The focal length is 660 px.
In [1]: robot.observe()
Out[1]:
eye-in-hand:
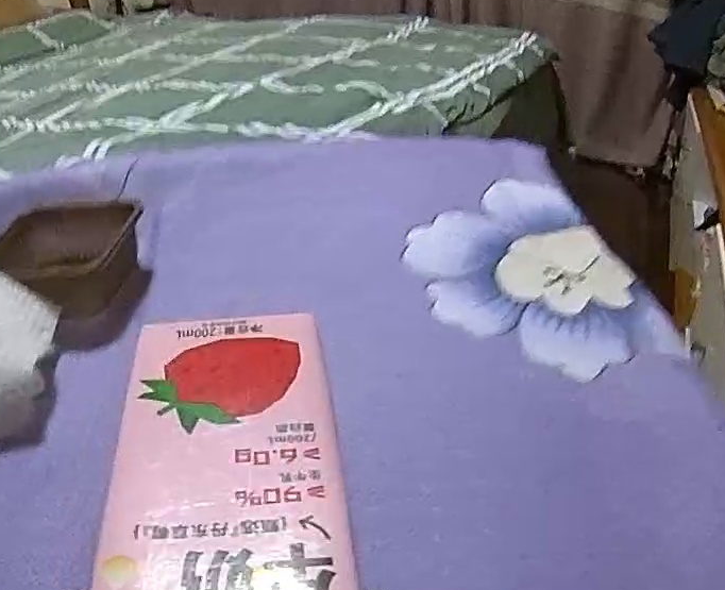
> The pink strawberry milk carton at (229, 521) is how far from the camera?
11 centimeters.
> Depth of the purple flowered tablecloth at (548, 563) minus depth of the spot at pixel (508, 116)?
-127 centimeters.
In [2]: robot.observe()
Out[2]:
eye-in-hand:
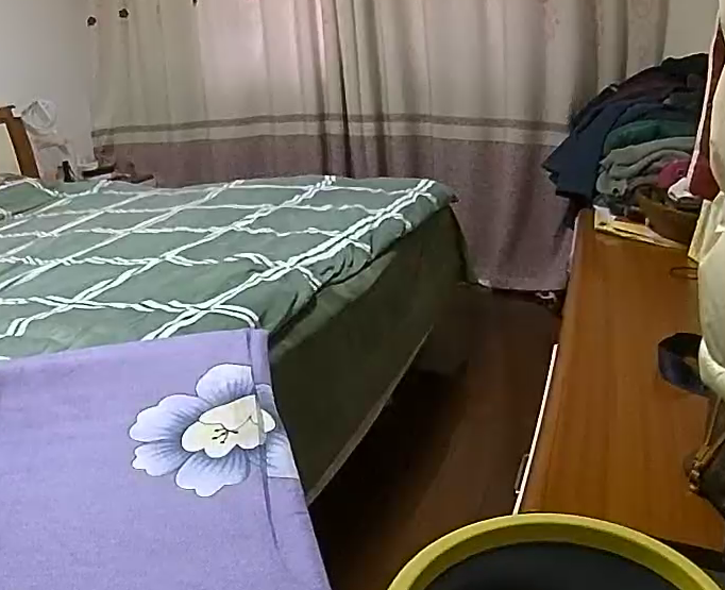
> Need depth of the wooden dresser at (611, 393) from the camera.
86 centimeters.
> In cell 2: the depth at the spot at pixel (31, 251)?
177 centimeters.
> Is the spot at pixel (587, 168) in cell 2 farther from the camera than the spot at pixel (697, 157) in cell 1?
Yes.
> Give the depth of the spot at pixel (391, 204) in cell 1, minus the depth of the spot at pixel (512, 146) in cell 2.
-249 centimeters.
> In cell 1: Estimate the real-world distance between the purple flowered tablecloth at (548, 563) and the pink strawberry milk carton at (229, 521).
10 centimeters.
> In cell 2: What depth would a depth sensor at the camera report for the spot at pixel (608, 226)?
177 centimeters.
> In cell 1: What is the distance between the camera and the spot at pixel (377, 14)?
287 centimeters.
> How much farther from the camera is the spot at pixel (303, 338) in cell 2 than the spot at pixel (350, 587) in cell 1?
108 centimeters.
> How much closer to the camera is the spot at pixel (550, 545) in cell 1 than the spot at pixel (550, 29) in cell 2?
249 centimeters.
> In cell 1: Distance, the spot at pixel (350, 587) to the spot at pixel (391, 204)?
25 centimeters.
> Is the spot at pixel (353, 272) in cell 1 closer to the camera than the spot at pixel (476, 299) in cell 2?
Yes.
